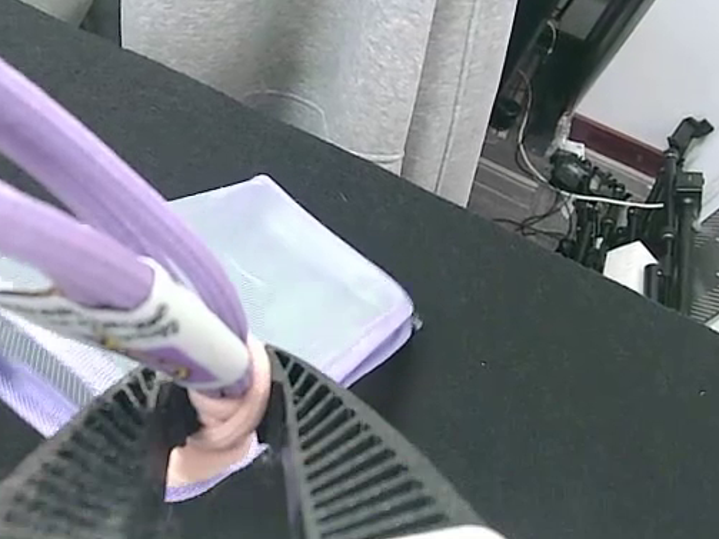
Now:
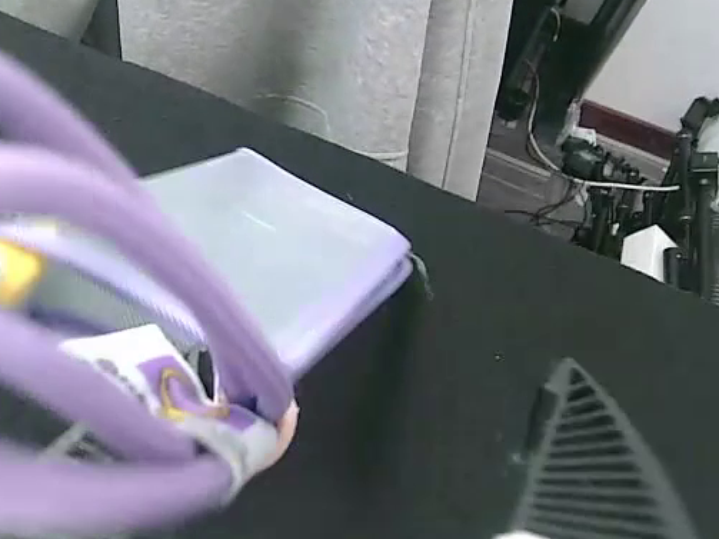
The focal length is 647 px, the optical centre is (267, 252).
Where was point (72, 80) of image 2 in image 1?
[72, 65]
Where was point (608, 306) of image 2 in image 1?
[596, 320]
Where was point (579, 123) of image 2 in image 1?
[569, 137]
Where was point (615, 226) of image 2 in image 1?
[599, 240]
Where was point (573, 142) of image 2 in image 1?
[562, 155]
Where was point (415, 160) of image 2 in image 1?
[410, 164]
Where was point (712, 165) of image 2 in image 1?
[696, 185]
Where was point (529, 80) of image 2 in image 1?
[522, 91]
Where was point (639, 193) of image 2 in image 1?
[624, 209]
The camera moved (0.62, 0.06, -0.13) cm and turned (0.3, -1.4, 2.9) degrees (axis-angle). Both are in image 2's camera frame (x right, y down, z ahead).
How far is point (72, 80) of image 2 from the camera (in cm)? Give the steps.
Match in image 1: (72, 65)
Lens distortion: small
With the camera's turn undone = (72, 65) rotated by (-0.3, 1.4, -2.9) degrees = (80, 80)
Parallax in x = 80 - 72 = 8 px, too small to triangulate
Depth: about 40.1 cm
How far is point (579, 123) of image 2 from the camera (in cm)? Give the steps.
Match in image 1: (569, 137)
Lens distortion: small
With the camera's turn undone = (569, 137) rotated by (-0.3, 1.4, -2.9) degrees = (582, 123)
Parallax in x = 582 - 579 = 3 px, too small to triangulate
Depth: about 156.0 cm
